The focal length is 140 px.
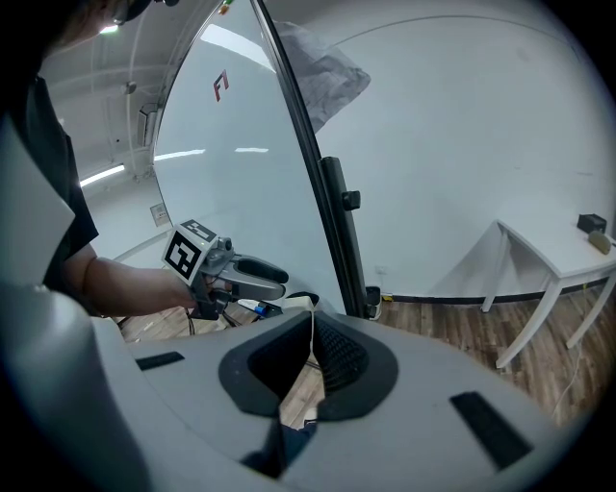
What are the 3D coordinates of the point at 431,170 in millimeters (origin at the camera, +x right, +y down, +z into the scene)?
(742, -447, 691)

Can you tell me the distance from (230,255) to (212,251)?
0.131 ft

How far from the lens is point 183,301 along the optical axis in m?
0.187

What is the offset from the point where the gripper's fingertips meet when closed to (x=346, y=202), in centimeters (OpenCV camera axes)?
(5.0, -10.2, 6.4)

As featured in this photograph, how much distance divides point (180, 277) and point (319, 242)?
0.217 metres

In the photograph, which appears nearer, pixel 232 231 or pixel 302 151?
pixel 302 151

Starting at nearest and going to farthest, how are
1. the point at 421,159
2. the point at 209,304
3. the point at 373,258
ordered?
the point at 209,304 < the point at 421,159 < the point at 373,258

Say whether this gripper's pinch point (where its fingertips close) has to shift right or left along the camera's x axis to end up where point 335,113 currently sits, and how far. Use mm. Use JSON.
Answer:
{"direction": "right", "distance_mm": 40}

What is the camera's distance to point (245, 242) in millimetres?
346

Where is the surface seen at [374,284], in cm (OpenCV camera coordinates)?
(60.8, 41.0, 130.5)

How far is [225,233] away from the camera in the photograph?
388 mm

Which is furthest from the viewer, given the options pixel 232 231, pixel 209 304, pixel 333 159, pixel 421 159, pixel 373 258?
pixel 373 258

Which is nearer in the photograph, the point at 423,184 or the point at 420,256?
the point at 423,184

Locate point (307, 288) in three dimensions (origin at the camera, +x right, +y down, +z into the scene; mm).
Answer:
(-9, 99, 302)

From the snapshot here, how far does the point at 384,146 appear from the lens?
773mm

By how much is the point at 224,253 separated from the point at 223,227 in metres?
0.200

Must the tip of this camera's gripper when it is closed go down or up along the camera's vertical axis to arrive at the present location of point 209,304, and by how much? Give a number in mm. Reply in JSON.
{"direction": "down", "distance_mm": 48}

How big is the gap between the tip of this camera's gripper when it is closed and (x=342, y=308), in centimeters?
19.8

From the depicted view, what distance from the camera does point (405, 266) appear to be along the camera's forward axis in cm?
106.5

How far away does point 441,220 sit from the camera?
78.2 cm

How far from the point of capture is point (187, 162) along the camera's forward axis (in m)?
0.352

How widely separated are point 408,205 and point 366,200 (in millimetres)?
299

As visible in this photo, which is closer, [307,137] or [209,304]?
[307,137]

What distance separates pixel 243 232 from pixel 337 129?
99.8 centimetres

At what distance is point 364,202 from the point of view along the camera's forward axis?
101.7cm

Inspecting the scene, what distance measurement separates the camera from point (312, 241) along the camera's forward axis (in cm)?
23.8

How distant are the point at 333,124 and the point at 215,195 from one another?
976 mm
